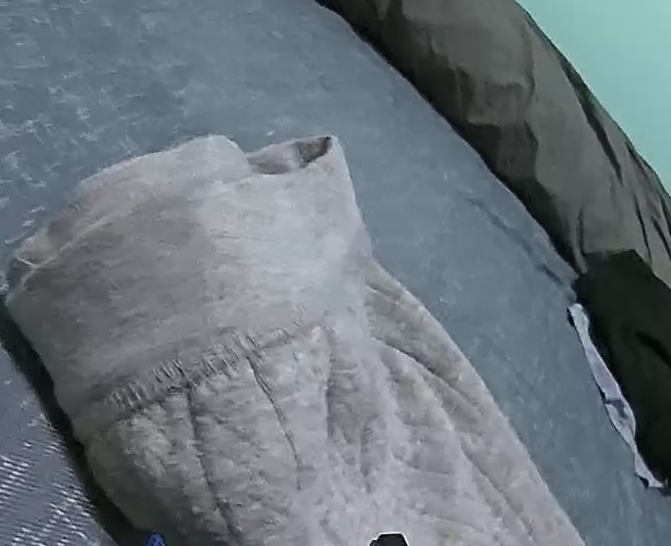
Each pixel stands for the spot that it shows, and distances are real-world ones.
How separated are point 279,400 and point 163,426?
1.07 inches

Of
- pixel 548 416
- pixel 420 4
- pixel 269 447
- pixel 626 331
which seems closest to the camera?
pixel 269 447

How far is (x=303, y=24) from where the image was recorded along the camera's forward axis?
2.135ft

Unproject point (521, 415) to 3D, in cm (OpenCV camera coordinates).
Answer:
(12.9, 9.3, 39.1)

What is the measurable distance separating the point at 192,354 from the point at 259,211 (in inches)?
1.68

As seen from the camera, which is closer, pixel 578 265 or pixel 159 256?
pixel 159 256

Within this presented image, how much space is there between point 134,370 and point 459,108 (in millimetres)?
721

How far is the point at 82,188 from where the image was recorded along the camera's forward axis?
0.470 feet

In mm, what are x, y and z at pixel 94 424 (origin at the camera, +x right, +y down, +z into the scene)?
(-58, 36, 135)

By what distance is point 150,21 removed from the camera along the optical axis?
38.4 centimetres

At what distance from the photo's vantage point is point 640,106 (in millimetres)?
974

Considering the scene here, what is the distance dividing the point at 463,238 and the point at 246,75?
236 millimetres

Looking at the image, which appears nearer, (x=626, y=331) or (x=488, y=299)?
(x=488, y=299)

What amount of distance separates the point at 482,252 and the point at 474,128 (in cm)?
29.4

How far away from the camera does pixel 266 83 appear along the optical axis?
455 mm

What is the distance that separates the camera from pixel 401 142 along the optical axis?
595 millimetres

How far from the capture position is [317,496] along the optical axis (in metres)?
0.134

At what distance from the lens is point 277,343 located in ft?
0.448

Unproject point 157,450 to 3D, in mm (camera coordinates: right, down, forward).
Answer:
(-40, 39, 127)

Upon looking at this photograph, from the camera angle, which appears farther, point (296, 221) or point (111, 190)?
point (296, 221)

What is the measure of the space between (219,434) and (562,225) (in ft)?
2.442

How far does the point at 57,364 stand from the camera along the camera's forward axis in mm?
141

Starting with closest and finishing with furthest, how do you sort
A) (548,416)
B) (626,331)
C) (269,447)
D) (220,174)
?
(269,447), (220,174), (548,416), (626,331)
